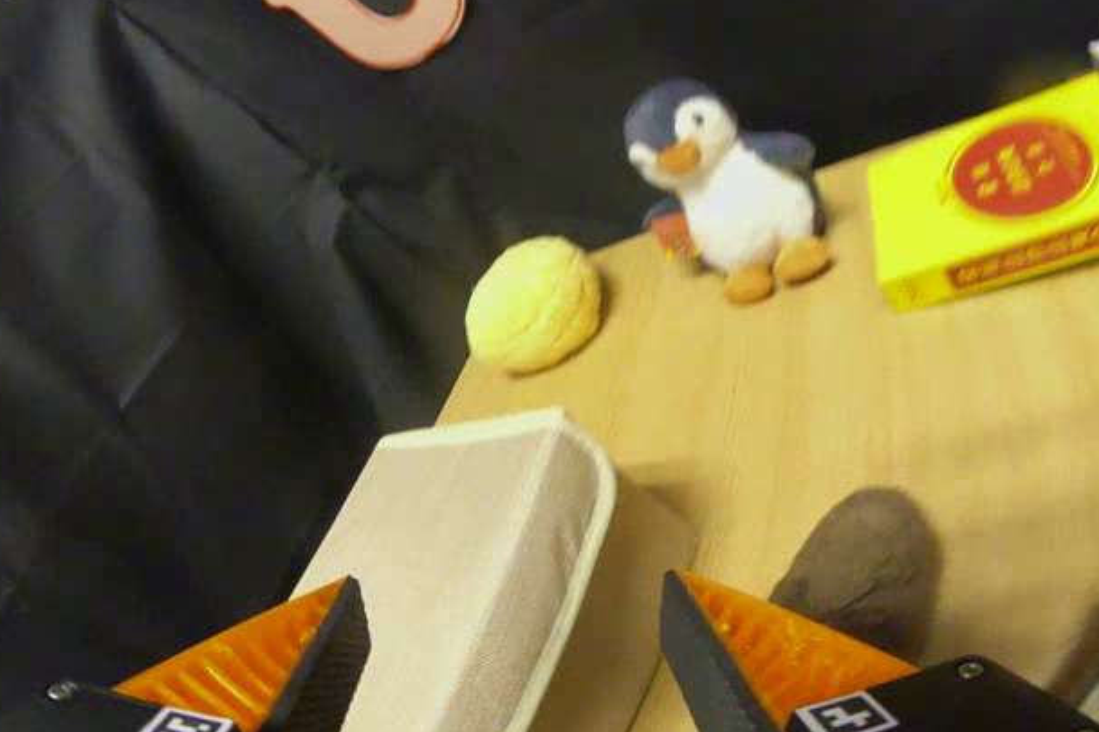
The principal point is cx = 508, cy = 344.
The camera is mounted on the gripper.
### Determine the 3D coordinates of the yellow ball in the camera frame, defined as x forward, y right, z up, and express them in centimeters.
[62.1, 2.6, 5.0]

### Give the 3D coordinates of the penguin toy relative to the camera origin, in centimeters, with the axis convention x forward, y right, z up.
[48.7, 19.8, 16.3]

